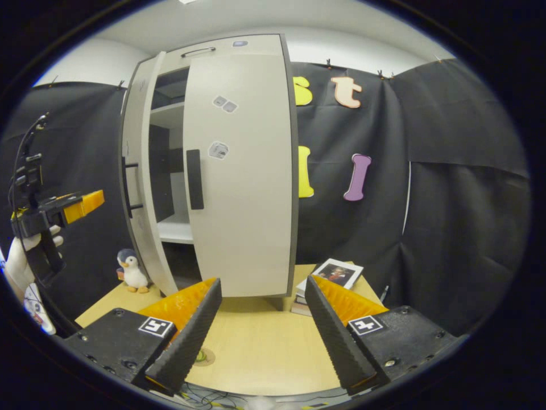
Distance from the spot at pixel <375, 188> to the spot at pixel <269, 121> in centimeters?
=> I'd say 84.1cm.
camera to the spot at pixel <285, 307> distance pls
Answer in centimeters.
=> Looks like 56.9cm.
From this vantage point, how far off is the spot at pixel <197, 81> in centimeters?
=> About 29.7cm.
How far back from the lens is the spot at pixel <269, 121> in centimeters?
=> 37.2cm or so.
